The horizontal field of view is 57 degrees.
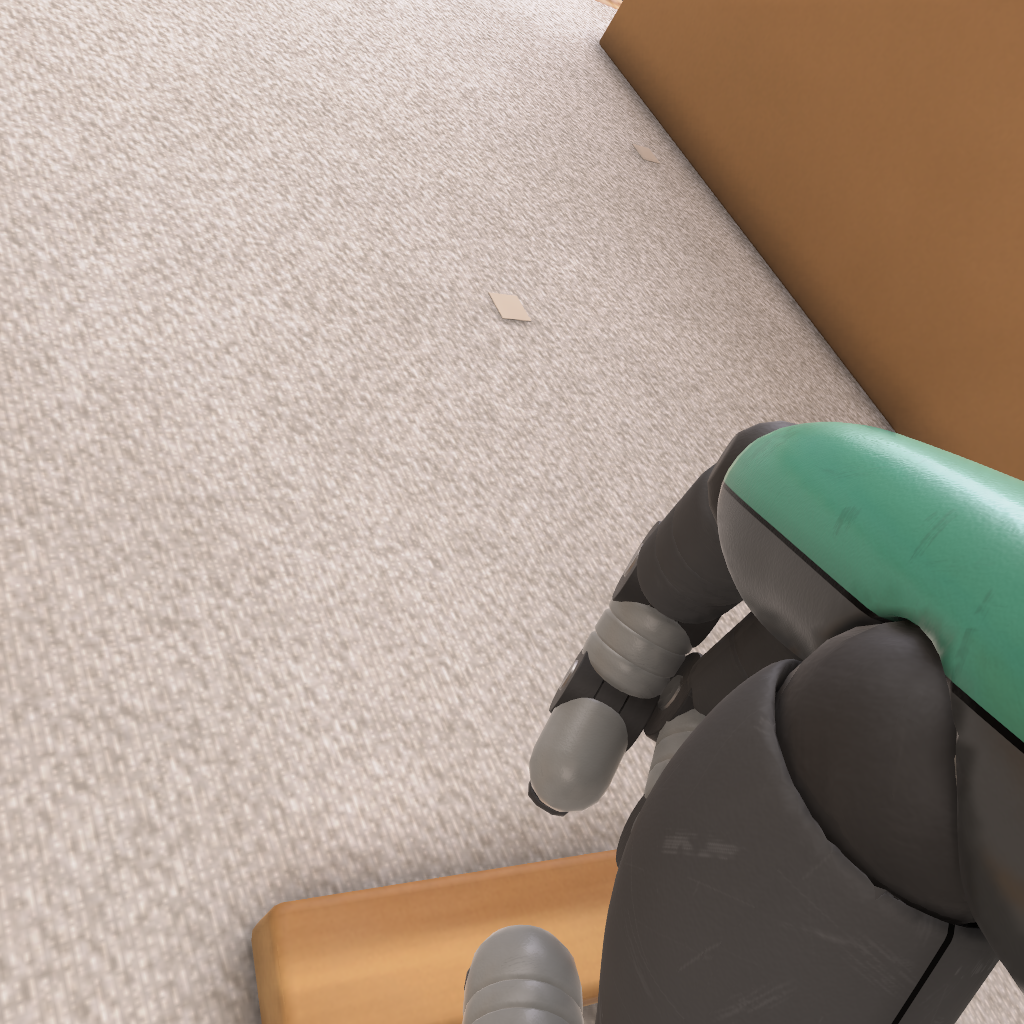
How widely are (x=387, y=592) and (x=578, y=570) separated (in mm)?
120

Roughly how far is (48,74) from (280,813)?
45.9cm

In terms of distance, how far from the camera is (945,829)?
84 millimetres

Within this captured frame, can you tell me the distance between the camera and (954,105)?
774 mm

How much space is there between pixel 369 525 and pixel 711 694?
0.935 feet

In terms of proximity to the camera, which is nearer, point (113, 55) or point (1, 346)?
point (1, 346)

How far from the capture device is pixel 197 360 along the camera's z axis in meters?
0.465

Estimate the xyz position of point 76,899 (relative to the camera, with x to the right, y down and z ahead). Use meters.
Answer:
(-0.138, 0.123, 0.296)

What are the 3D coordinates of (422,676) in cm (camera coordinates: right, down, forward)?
(-4.0, 7.3, 41.5)

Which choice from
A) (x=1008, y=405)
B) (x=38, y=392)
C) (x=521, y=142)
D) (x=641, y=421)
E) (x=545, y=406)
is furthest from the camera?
(x=521, y=142)

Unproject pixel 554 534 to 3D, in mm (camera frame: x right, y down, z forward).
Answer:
(24, 12, 518)

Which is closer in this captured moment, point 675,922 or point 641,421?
point 675,922

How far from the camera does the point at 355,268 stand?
57.9 centimetres

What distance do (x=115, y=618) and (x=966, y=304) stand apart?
70.5cm

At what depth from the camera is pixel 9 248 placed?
45.0 centimetres

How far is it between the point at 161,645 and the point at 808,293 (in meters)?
0.721

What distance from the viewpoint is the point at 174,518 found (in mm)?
402

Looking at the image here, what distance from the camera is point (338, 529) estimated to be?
44.3cm

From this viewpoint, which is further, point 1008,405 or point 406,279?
point 1008,405

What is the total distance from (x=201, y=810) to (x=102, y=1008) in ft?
0.222

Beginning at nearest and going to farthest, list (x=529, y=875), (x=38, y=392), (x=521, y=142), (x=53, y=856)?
1. (x=53, y=856)
2. (x=529, y=875)
3. (x=38, y=392)
4. (x=521, y=142)

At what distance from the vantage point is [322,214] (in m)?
0.598

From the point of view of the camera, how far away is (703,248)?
872 mm
